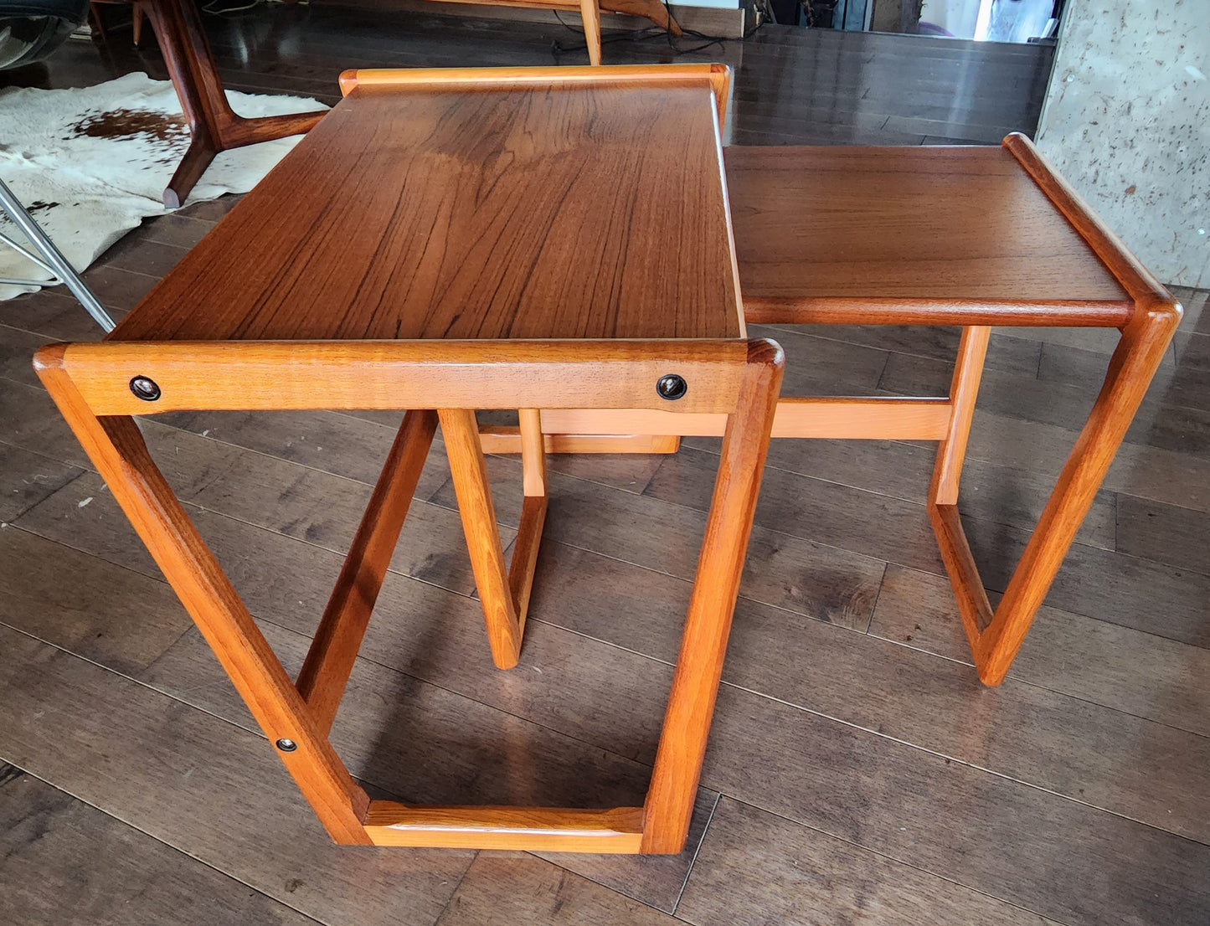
[INFO] depth at the teak table top at pixel (473, 224): 75.2cm
